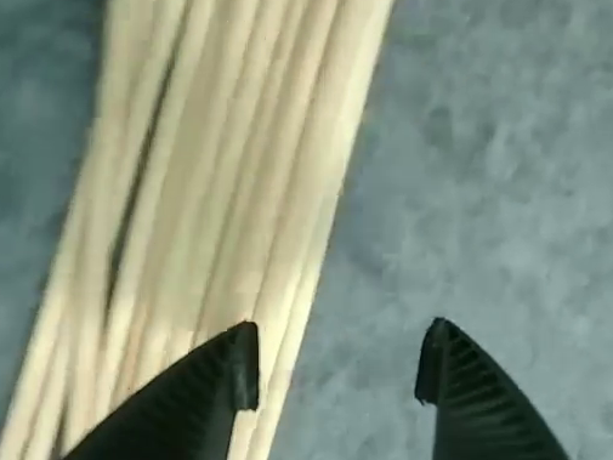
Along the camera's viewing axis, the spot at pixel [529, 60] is 0.139 meters out.
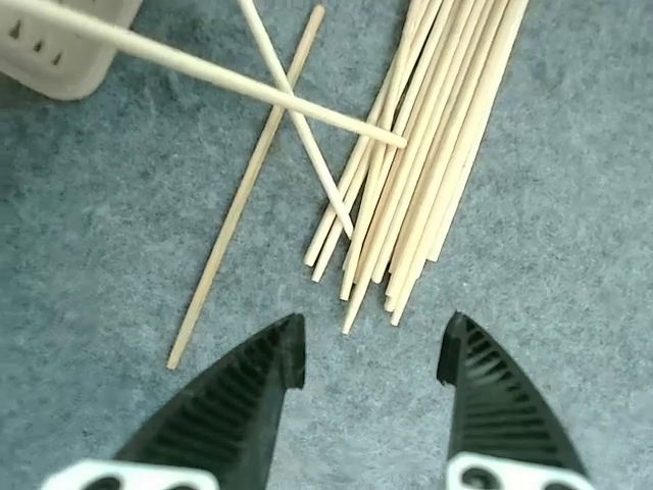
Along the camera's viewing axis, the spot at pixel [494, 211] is 0.250 meters out.
